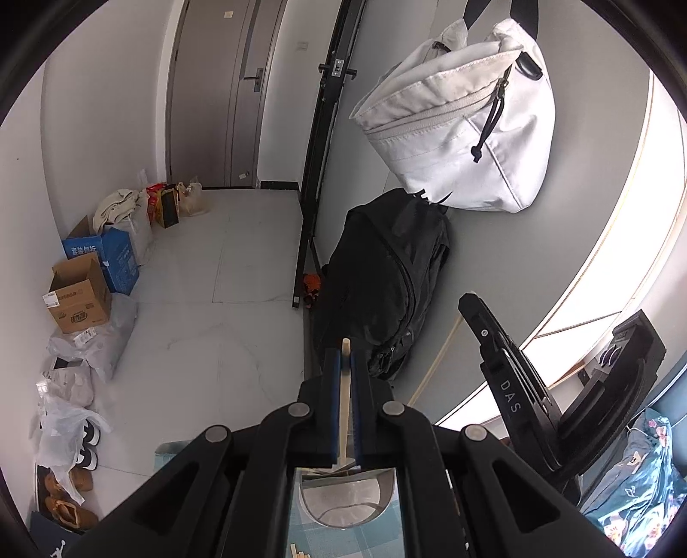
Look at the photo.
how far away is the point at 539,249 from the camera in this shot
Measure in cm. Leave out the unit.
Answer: 25.7
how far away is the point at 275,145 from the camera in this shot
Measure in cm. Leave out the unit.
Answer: 195.6
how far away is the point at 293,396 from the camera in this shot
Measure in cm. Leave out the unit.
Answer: 88.2
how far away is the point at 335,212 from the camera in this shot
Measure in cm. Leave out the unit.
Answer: 111.1
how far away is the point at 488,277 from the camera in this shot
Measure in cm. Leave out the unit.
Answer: 34.5
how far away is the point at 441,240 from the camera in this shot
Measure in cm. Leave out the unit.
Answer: 39.7
